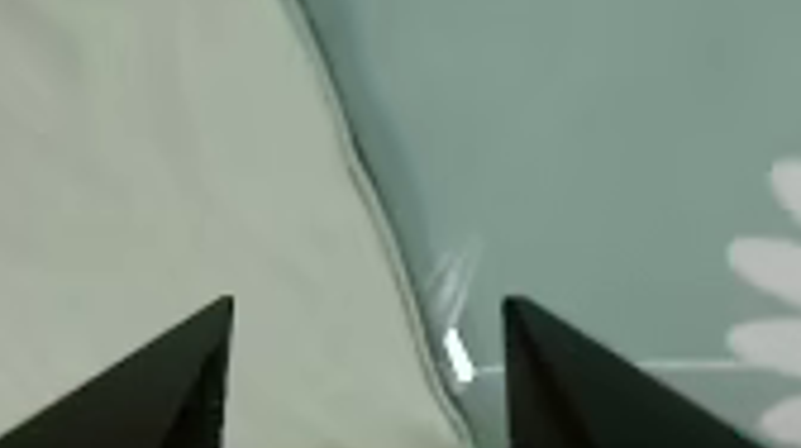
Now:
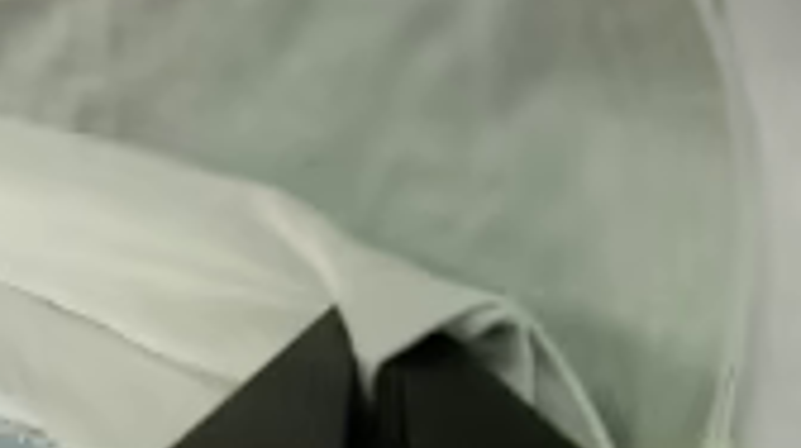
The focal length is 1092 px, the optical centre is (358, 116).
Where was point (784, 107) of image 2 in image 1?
out of view
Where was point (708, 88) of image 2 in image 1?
out of view
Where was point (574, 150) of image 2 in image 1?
out of view
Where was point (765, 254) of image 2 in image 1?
out of view
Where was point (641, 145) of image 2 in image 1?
out of view
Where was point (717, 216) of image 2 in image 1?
out of view
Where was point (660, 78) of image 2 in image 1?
out of view
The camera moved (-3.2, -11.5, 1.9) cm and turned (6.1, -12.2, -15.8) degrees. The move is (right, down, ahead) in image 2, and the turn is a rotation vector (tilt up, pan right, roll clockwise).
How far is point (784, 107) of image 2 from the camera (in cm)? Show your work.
In image 1: out of view, so can't triangulate
Depth ≈ 18.6 cm
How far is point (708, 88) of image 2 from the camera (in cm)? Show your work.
In image 1: out of view, so can't triangulate
Depth ≈ 19.3 cm
